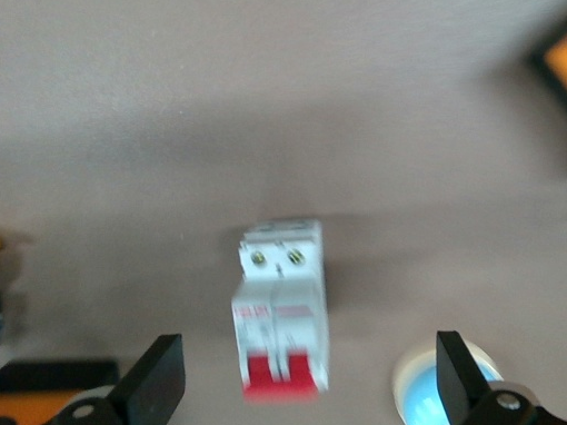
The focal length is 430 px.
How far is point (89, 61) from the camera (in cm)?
22.2
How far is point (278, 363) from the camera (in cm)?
18.8
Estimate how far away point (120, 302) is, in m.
0.254
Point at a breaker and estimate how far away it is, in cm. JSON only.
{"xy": [280, 317], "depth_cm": 18.6}
